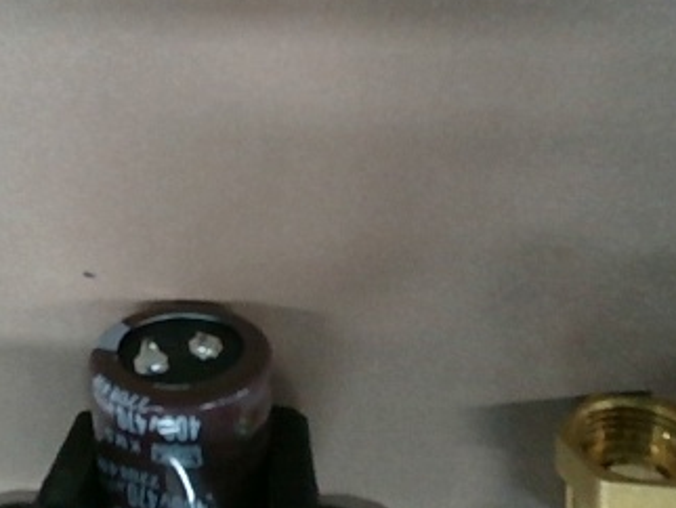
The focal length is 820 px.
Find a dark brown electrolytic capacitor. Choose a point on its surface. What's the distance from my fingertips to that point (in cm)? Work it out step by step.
Where the fingertips would meet: at (188, 488), depth ≈ 16.4 cm
Dark brown electrolytic capacitor: at (175, 475), depth ≈ 12.9 cm
Forward = object depth - fingertip depth = 12.9 - 16.4 = -3.5 cm
Right of the fingertips ≈ 0.0 cm
Down from the fingertips ≈ -1.5 cm
Straight-line distance = √(forward² + right² + down²) = √((-3.5)² + 0.0² + (-1.5)²) = 3.8 cm
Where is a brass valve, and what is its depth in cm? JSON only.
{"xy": [664, 502], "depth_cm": 12.9}
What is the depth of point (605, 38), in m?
0.128
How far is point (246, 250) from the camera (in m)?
0.145
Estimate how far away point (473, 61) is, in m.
0.131
